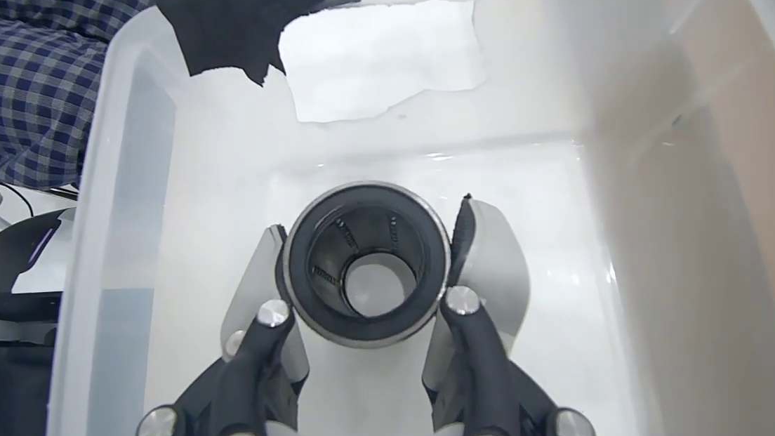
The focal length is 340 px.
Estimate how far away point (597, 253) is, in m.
0.16
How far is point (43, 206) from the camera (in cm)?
55.9
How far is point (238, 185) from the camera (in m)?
0.19
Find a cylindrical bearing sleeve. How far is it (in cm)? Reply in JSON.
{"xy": [363, 325], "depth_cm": 9.9}
